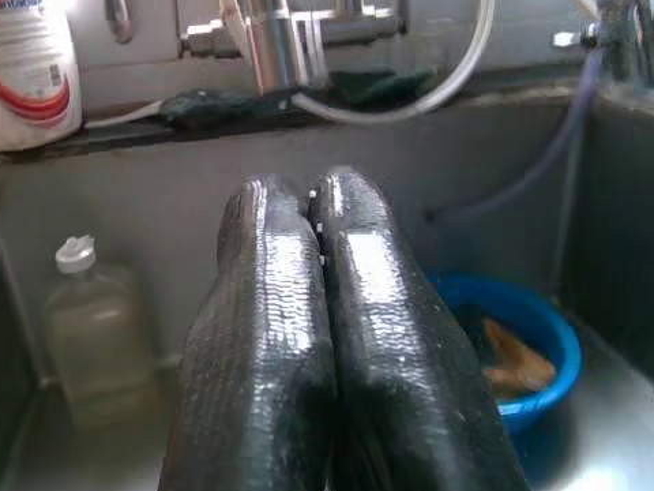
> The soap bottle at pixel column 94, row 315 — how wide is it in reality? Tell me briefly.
Somewhere near 77 mm.
